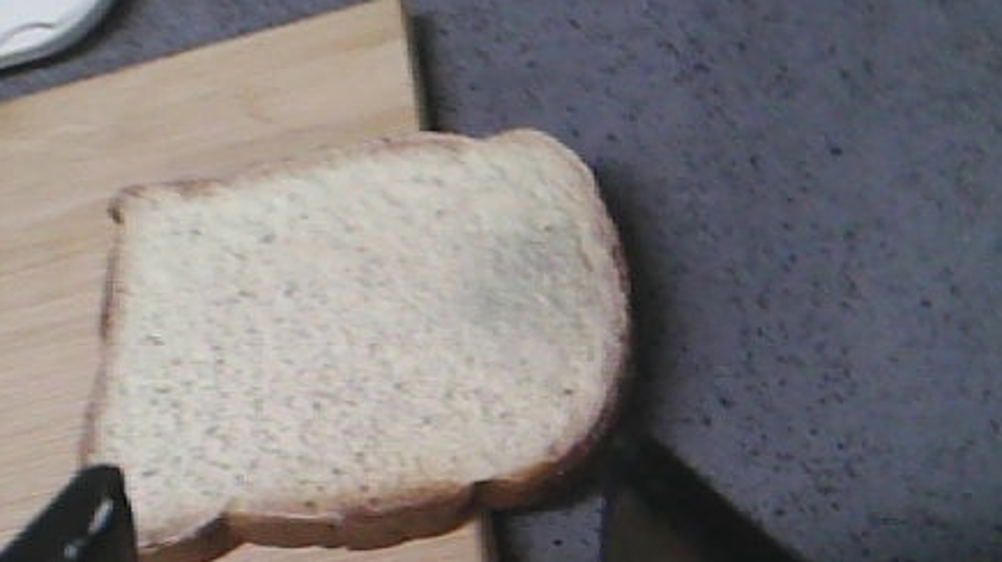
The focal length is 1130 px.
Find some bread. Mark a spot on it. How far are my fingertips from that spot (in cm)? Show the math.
Where the fingertips would meet: at (385, 538), depth ≈ 11.7 cm
Bread: at (367, 339), depth ≈ 28.1 cm
Forward = object depth - fingertip depth = 28.1 - 11.7 = 16.4 cm
Right of the fingertips ≈ 0.0 cm
Down from the fingertips ≈ -0.4 cm
Distance = √(forward² + right² + down²) = √(16.4² + 0.0² + (-0.4)²) = 16.4 cm
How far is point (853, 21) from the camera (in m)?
0.33
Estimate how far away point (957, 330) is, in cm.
27.4
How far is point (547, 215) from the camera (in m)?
0.28
